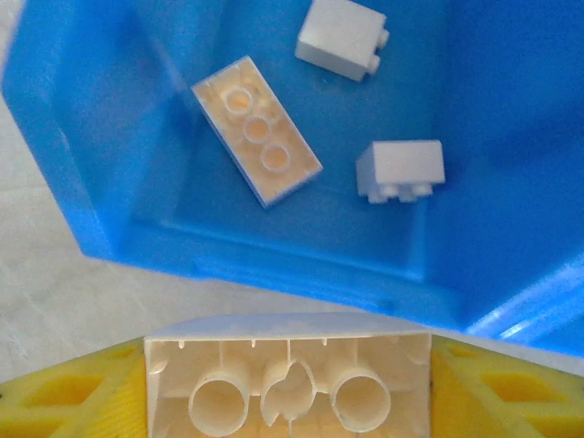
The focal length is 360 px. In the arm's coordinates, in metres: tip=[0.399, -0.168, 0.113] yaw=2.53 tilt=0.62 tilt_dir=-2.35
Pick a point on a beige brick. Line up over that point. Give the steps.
Beige brick: at (288, 360)
Going straight down, the gripper lands at: (289, 355)
Gap right in the image ≈ -0.002 m
Gap up in the image ≈ 0.001 m
Image right, in the arm's axes = (cos(yaw), sin(yaw)) = (cos(2.53), sin(2.53)) = (-0.819, 0.574)
Image up, in the arm's axes = (-sin(yaw), cos(yaw)) = (-0.574, -0.819)
Move = gap right × image right + gap up × image up = -0.002 × (-0.819, 0.574) + 0.001 × (-0.574, -0.819) = (0.001, -0.002) m
New position = tip + move = (0.399, -0.168) + (0.001, -0.002) = (0.400, -0.170) m
Distance to move = √(0.001² + (-0.002)²) = 0.002 m
Lined up to begin with (within 0.02 m)? 0.002 < 0.02, so yes
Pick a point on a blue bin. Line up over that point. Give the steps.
Blue bin: at (274, 260)
Going straight down, the gripper lands at: (289, 355)
Gap right in the image ≈ -0.001 m
Gap up in the image ≈ 0.026 m
Image right, in the arm's axes = (cos(yaw), sin(yaw)) = (cos(2.53), sin(2.53)) = (-0.819, 0.574)
Image up, in the arm's axes = (-sin(yaw), cos(yaw)) = (-0.574, -0.819)
Move = gap right × image right + gap up × image up = -0.001 × (-0.819, 0.574) + 0.026 × (-0.574, -0.819) = (-0.014, -0.022) m
New position = tip + move = (0.399, -0.168) + (-0.014, -0.022) = (0.385, -0.190) m
Distance to move = √((-0.014)² + (-0.022)²) = 0.026 m
Lined up to begin with (within 0.02 m)? 0.026 ≥ 0.02, so no
